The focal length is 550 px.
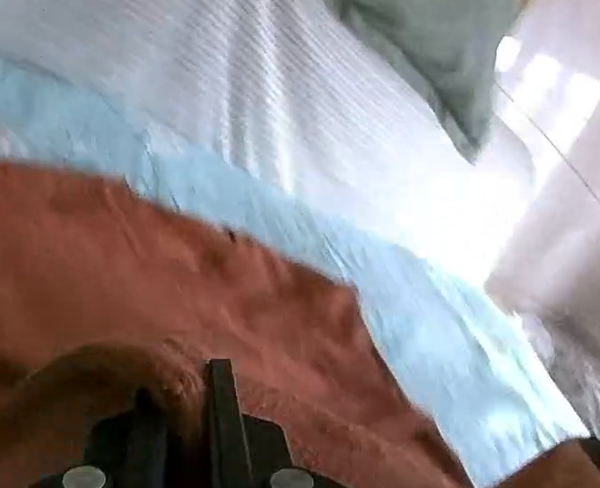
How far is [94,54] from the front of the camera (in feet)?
1.932

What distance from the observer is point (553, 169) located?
1.418 metres

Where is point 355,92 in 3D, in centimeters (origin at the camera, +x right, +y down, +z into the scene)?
(8.6, -21.8, 79.2)

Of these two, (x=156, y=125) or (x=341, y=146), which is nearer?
(x=156, y=125)

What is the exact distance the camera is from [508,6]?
3.049 feet

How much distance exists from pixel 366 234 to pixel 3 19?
635 millimetres

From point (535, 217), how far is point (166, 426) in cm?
156.9

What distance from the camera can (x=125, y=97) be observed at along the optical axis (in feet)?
2.082

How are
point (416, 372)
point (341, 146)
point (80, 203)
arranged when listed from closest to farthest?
point (80, 203)
point (416, 372)
point (341, 146)

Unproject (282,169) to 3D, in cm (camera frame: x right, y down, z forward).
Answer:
(-2.3, -10.7, 79.2)

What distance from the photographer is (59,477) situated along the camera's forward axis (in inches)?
2.97

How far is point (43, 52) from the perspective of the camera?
560mm

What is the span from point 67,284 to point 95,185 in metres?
0.157

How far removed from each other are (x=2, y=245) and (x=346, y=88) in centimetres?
56.3

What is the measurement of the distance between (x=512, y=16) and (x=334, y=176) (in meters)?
0.494

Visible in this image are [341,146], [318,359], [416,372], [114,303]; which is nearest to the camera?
[114,303]

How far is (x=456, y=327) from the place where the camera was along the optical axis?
83.6cm

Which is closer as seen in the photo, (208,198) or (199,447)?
(199,447)

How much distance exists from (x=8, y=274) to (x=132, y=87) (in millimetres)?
376

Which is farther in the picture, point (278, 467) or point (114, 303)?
point (114, 303)

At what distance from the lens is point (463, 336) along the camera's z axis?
827 mm

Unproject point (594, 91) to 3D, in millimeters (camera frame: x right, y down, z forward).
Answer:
(837, -402, 1354)

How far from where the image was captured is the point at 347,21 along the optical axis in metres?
0.744
